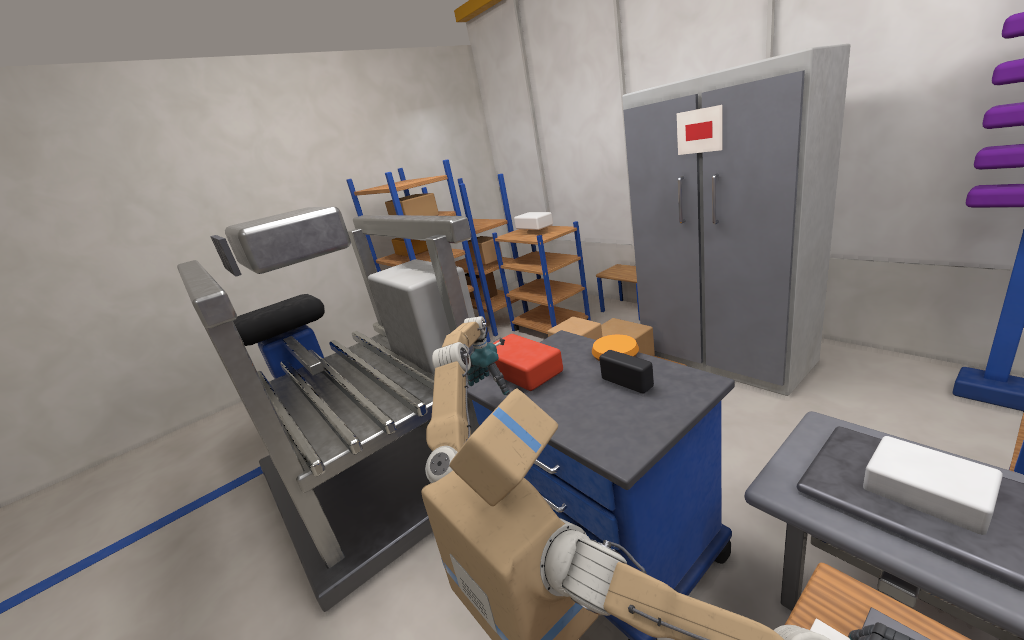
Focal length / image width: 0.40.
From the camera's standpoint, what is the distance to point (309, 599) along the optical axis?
89.52 inches

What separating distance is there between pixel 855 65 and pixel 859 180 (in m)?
0.751

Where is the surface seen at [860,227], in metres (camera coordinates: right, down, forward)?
(2.560, -0.679, 3.155)

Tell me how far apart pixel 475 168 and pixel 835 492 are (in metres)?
5.371

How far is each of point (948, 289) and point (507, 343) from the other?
10.160ft

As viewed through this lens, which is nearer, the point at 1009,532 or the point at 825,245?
the point at 1009,532

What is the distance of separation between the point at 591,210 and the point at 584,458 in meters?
4.045

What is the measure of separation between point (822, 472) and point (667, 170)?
7.086 feet

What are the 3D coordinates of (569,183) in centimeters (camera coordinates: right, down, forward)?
(68.6, -163.0, 512.8)

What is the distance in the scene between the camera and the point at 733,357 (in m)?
3.197

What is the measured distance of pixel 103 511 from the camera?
10.836 feet

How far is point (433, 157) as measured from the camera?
546.1 centimetres

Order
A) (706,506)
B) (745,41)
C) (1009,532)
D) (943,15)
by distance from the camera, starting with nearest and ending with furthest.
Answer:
(1009,532) → (706,506) → (943,15) → (745,41)

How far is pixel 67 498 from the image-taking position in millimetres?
3555

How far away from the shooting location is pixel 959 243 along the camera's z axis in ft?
9.160

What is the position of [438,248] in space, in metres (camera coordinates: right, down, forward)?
(-0.400, -0.389, 2.336)

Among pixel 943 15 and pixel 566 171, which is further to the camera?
pixel 566 171

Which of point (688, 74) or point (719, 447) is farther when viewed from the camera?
point (688, 74)

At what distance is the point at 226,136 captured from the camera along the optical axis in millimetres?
4101

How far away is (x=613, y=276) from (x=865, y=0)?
8.939 feet

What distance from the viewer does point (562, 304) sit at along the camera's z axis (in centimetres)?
542.6

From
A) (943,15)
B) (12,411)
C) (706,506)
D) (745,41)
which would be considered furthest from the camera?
(12,411)

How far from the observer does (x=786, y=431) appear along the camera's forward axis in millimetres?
2731
